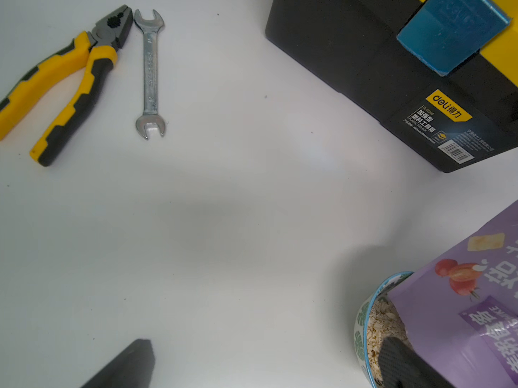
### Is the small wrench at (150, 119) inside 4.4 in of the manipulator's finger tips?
nope

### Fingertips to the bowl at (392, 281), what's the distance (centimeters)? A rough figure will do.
20 cm

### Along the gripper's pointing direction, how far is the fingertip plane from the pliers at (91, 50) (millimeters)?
203 mm

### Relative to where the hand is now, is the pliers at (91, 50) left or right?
left

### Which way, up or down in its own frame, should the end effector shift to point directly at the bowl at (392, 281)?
down

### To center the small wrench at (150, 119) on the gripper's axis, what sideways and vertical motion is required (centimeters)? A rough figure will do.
left: 11 cm and up: 6 cm

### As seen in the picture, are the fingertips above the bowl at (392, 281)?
nope

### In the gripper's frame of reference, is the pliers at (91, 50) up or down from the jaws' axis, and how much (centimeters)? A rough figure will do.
up: 11 cm

